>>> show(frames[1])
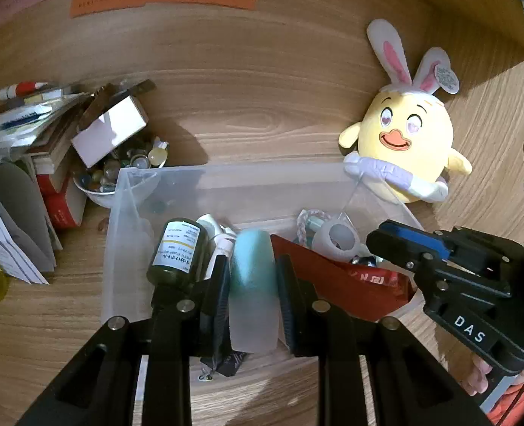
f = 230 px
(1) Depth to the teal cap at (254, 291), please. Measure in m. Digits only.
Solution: 0.108
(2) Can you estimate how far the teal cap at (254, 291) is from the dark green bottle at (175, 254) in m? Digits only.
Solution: 0.077
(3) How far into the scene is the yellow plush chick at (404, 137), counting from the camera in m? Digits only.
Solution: 0.257
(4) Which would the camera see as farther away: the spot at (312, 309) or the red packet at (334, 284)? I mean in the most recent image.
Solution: red packet at (334, 284)
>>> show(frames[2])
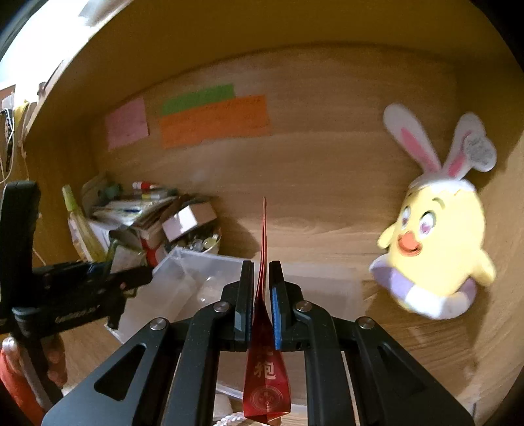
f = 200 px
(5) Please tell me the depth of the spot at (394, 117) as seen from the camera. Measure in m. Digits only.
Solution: 0.202
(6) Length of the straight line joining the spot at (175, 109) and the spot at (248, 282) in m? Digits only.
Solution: 0.334
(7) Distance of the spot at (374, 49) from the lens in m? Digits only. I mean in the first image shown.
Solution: 0.253
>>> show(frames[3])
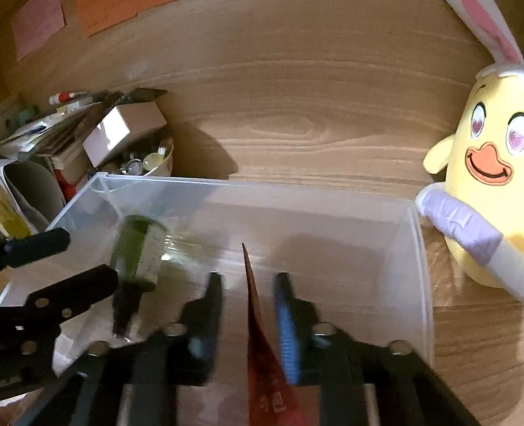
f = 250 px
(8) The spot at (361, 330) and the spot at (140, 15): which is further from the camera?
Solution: spot at (140, 15)
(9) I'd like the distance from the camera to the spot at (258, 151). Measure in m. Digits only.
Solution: 0.287
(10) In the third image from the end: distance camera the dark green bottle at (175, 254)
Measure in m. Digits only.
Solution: 0.158
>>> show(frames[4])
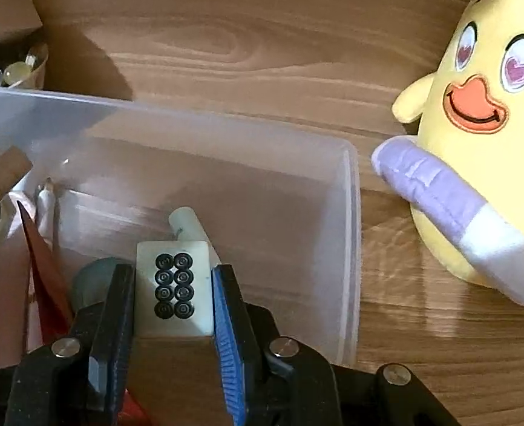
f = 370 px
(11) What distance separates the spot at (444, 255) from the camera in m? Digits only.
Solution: 0.192
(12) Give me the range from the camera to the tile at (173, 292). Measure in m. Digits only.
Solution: 0.114
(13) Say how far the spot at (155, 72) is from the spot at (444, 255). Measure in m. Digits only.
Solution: 0.251
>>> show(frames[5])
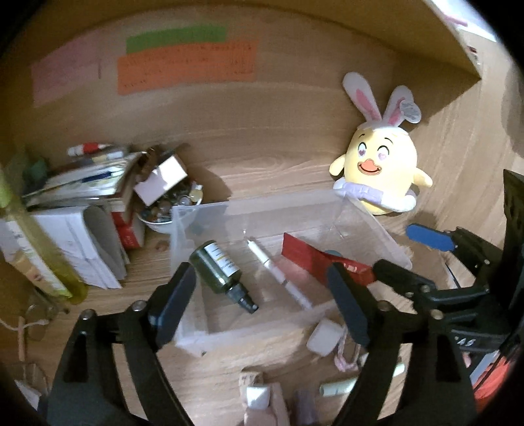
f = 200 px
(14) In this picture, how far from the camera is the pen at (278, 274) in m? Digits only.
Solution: 0.249
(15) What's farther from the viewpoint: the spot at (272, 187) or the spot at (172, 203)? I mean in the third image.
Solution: spot at (172, 203)
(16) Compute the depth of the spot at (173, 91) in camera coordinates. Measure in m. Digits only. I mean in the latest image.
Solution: 0.236
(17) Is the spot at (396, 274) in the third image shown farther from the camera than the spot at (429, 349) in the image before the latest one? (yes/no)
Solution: No
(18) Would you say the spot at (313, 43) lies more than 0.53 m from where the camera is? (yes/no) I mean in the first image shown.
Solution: No
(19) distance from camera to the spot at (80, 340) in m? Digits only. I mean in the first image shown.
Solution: 0.126
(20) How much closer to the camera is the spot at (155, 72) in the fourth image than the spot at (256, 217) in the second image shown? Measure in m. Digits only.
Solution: 0.078
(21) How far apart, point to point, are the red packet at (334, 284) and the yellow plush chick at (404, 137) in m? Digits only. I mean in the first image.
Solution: 0.225
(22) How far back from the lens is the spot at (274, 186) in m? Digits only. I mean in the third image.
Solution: 0.162
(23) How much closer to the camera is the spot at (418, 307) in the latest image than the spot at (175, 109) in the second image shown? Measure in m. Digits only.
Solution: 0.210
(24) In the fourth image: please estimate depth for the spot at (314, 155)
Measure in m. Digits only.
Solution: 0.176
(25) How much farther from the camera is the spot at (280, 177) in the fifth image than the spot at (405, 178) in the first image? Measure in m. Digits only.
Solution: 0.153
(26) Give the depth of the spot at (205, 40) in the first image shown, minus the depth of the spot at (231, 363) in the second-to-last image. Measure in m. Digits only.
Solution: 0.114
